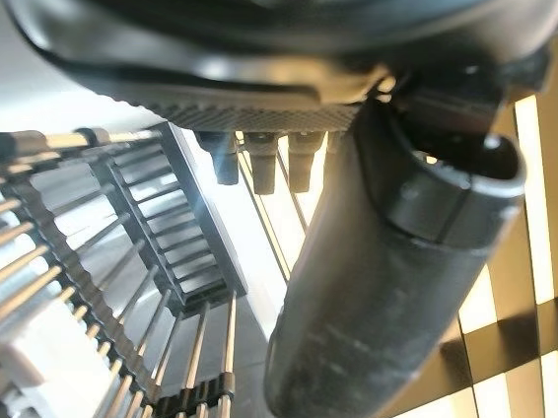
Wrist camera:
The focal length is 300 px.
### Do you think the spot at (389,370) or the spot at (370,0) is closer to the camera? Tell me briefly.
The closer one is the spot at (370,0).

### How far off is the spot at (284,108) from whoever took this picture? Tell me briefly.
Looks like 0.075 meters.

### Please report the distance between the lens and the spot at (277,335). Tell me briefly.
Roughly 0.090 meters from the viewpoint.

